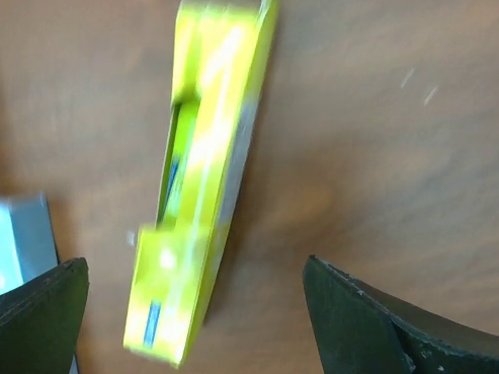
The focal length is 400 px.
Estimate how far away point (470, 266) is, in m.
0.184
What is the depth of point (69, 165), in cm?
22.8
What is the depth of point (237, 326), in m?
0.224
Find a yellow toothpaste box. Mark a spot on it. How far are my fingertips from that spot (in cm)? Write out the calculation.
Where the fingertips would meet: pixel (194, 267), depth ≈ 14.9 cm
Yellow toothpaste box: pixel (223, 38), depth ≈ 15.4 cm
Forward = object depth - fingertip depth = 15.4 - 14.9 = 0.5 cm
Right of the fingertips ≈ 1.1 cm
Down from the fingertips ≈ -8.8 cm
Total distance = √(forward² + right² + down²) = √(0.5² + 1.1² + (-8.8)²) = 8.9 cm
